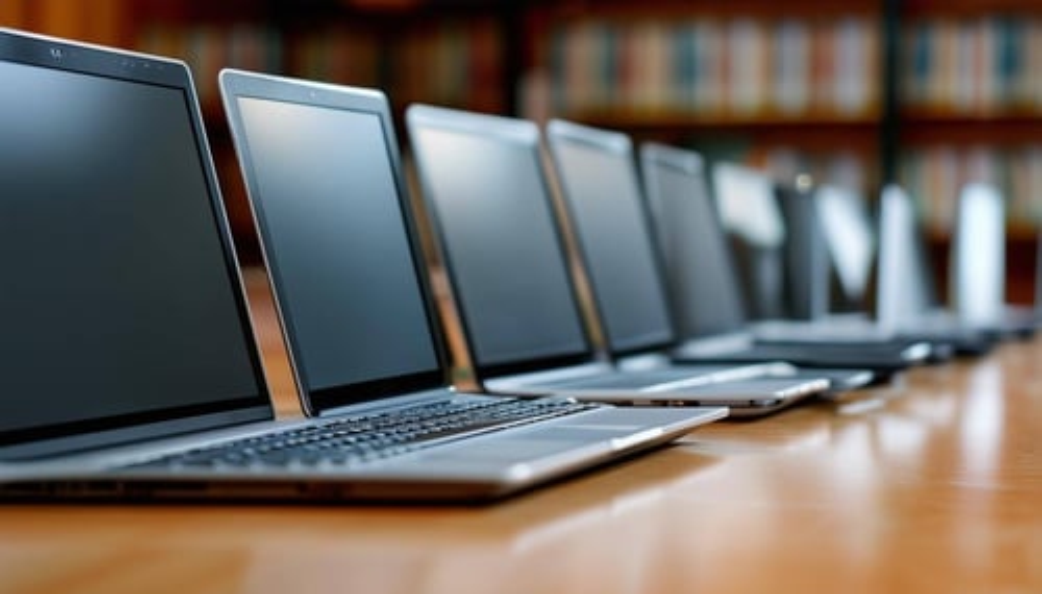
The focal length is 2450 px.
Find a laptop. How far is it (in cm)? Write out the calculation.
Pixel: (540, 280)
Edges: (407, 121), (757, 413)
Size in the image = √((757 − 407)² + (413 − 121)²) = 456 px
Actual size ≈ 33.1 cm
Depth = focal length × actual size ÷ size in the image = 2450 × 33.1 ÷ 456 = 177.8 cm
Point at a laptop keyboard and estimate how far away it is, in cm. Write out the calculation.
Pixel: (371, 436)
Edges: (134, 465), (592, 407)
Size in the image = √((592 − 134)² + (465 − 407)²) = 462 px
Actual size ≈ 24.8 cm
Depth = focal length × actual size ÷ size in the image = 2450 × 24.8 ÷ 462 = 131.5 cm
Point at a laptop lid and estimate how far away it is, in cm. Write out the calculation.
Pixel: (334, 238)
Edges: (288, 80), (384, 392)
Size in the image = √((384 − 288)² + (392 − 80)²) = 326 px
Actual size ≈ 20.3 cm
Depth = focal length × actual size ÷ size in the image = 2450 × 20.3 ÷ 326 = 152.6 cm
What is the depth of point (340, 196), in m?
1.548
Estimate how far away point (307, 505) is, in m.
1.217
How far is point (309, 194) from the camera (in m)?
1.506
